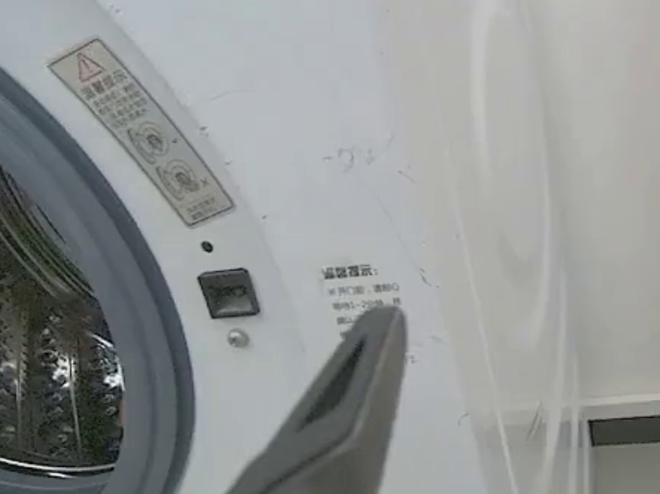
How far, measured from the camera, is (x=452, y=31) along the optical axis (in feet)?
1.205

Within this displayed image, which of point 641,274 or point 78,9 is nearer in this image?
point 78,9

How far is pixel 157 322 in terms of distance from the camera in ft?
1.198

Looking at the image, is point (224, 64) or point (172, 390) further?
point (172, 390)

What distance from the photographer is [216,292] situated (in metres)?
0.349

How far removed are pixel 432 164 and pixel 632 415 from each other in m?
0.675

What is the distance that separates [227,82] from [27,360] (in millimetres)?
564

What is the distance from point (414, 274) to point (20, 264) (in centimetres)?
61.6

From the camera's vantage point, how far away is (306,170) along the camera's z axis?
289 mm

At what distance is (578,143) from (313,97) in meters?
0.543

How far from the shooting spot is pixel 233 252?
33.8 cm

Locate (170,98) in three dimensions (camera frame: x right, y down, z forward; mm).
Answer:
(-59, -58, 319)

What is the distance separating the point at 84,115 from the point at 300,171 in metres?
0.100

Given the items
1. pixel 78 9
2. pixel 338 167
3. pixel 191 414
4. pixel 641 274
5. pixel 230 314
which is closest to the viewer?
pixel 338 167

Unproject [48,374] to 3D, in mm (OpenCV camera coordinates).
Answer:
(-253, 120, 771)

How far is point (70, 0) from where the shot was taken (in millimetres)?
316

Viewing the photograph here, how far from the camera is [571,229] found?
0.786 m

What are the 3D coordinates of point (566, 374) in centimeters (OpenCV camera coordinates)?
(22.6, 12.4, 68.2)

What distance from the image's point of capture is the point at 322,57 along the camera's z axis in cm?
27.1

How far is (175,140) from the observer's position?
0.326 meters

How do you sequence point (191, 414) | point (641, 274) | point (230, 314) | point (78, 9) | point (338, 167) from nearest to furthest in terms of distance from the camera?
point (338, 167)
point (78, 9)
point (230, 314)
point (191, 414)
point (641, 274)

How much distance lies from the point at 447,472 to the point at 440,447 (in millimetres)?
14

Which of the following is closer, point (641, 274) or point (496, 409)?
point (496, 409)
